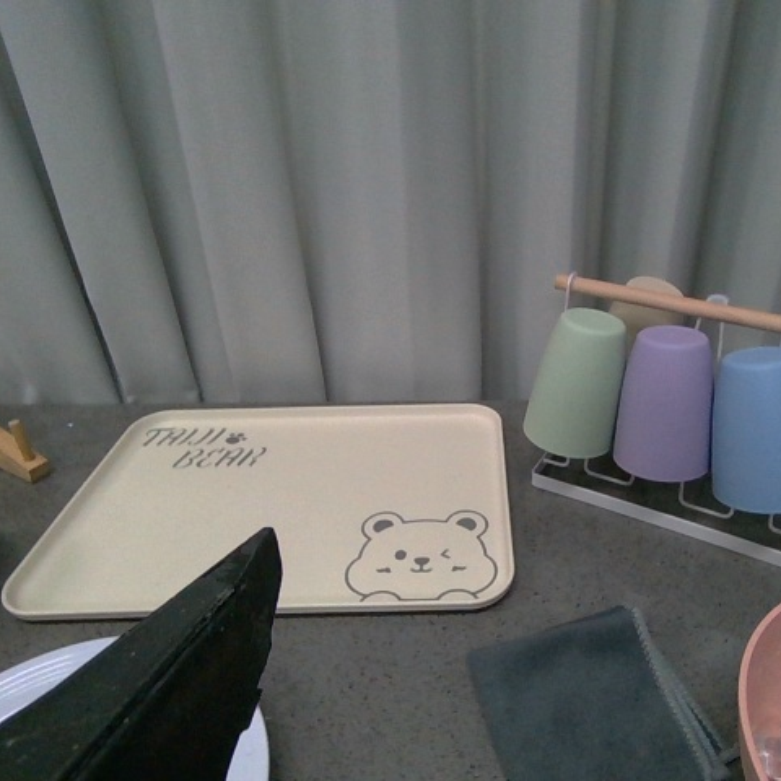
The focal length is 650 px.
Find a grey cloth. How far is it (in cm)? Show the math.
Position in the image: (583, 703)
Endpoints: (494, 746), (684, 688)
Apparent span = sqrt((684 - 494)**2 + (746 - 688)**2) = 199 px
True span ~ 12.2 cm
Distance from the camera = focal length * true span / apparent span = 650 * 12.2 / 199 = 39.8 cm
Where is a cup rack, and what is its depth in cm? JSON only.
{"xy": [684, 508], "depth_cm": 54.7}
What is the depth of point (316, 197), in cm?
61.8
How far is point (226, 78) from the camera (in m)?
0.543
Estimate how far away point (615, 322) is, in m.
0.511
